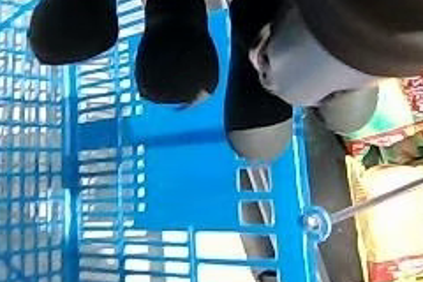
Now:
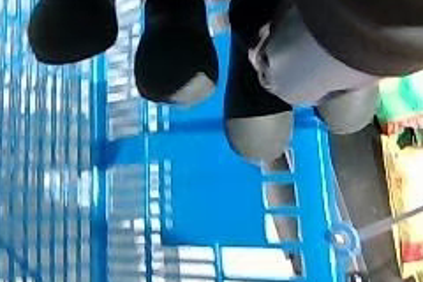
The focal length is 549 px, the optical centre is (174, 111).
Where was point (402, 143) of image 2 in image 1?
[367, 163]
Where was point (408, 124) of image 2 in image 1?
[372, 142]
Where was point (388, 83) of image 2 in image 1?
hidden
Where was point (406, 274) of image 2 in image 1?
out of view
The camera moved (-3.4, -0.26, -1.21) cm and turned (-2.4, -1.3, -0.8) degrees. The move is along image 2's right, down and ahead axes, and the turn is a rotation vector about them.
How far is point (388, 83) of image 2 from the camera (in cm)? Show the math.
In image 1: hidden, so can't triangulate
Depth ≈ 76.1 cm
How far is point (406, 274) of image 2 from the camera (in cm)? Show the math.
In image 1: out of view, so can't triangulate
Depth ≈ 73.5 cm
